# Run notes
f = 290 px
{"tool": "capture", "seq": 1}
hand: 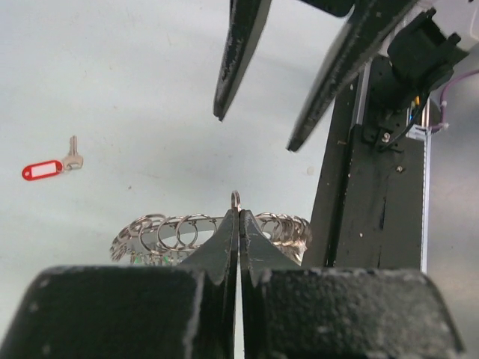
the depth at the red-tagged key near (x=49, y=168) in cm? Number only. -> 38.7
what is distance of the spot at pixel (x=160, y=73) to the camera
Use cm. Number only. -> 47.2
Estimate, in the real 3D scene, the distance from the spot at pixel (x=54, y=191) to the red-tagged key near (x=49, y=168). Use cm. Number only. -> 3.6
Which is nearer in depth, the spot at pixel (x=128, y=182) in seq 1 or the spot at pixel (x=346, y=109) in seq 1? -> spot at pixel (x=128, y=182) in seq 1
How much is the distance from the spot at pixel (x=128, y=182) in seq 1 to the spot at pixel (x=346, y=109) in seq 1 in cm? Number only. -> 37.3
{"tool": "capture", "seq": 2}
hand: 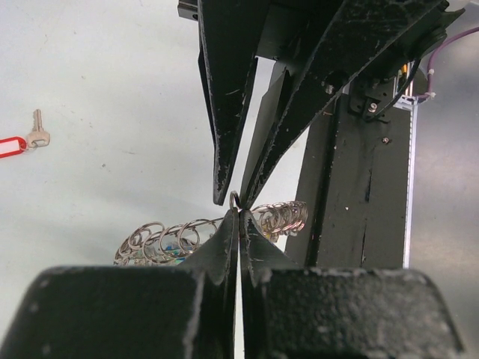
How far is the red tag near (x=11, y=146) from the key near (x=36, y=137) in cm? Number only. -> 2.9
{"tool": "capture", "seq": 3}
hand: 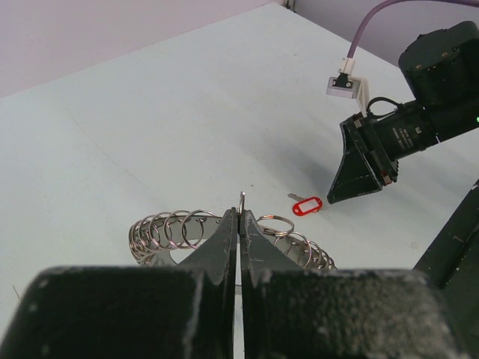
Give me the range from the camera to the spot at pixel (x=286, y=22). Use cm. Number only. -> 80.2
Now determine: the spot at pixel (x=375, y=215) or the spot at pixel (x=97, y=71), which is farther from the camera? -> spot at pixel (x=97, y=71)
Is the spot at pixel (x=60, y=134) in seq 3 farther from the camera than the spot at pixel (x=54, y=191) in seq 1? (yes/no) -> yes
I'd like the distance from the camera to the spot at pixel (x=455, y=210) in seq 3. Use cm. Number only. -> 47.8
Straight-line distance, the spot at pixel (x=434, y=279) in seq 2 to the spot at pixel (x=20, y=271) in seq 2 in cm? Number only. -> 50.1
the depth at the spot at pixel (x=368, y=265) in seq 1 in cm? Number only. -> 38.6
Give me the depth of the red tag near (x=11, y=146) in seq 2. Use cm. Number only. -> 35.0
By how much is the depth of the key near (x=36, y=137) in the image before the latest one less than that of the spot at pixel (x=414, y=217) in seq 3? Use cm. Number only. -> 10.0
